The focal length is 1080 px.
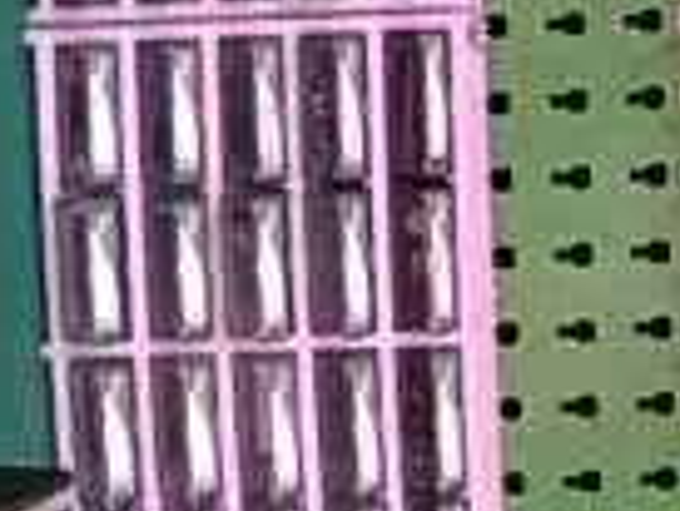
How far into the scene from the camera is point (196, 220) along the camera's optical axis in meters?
0.571

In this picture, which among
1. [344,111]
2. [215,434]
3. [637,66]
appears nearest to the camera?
[344,111]

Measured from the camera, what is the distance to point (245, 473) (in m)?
0.584

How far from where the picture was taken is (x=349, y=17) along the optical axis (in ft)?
1.786

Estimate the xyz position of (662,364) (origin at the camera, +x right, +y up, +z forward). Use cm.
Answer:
(20.9, -7.2, 68.0)

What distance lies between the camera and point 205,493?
0.588m

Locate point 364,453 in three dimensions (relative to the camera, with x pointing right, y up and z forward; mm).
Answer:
(15, -101, 570)

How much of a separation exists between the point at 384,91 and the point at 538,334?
0.227 meters

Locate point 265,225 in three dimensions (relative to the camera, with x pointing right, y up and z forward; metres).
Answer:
(-0.035, 0.016, 0.561)

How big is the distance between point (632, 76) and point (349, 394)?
274 millimetres

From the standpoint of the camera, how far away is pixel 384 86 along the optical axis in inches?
21.50

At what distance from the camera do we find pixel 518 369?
27.61 inches

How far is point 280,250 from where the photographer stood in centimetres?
56.3

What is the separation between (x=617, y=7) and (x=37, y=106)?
1.138 feet

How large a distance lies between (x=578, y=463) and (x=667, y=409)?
0.069 m

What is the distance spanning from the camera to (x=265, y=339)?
0.572 metres

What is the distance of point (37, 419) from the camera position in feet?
1.948

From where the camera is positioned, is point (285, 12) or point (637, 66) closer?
point (285, 12)

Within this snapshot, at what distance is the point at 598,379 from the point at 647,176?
0.451ft

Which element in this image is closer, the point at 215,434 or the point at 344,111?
the point at 344,111

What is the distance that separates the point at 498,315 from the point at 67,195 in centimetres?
27.4

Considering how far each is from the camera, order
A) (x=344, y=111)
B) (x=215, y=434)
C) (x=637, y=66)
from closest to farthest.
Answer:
(x=344, y=111)
(x=215, y=434)
(x=637, y=66)
